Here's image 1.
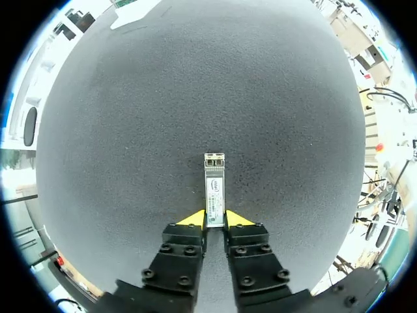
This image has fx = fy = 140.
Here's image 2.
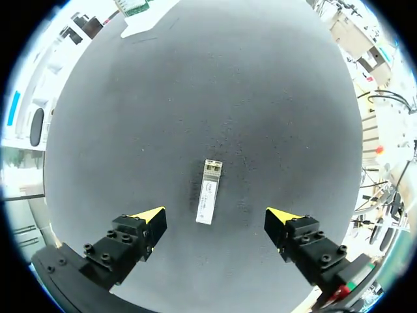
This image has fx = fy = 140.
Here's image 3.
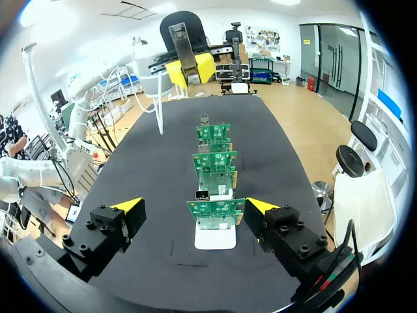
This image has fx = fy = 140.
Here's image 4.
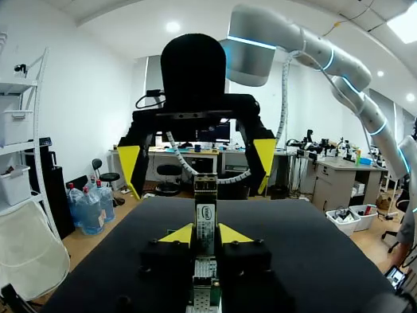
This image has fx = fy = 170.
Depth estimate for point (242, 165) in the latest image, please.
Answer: Looks like 110.2 inches.
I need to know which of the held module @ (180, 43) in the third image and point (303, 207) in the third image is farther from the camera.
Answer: That would be point (303, 207) in the third image.
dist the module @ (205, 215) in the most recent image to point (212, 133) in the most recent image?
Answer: The distance is about 105.9 inches.
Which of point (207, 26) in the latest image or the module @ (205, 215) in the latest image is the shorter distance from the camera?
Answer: The module @ (205, 215) in the latest image, I think.
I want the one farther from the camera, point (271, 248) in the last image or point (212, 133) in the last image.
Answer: Point (212, 133) in the last image is further away.
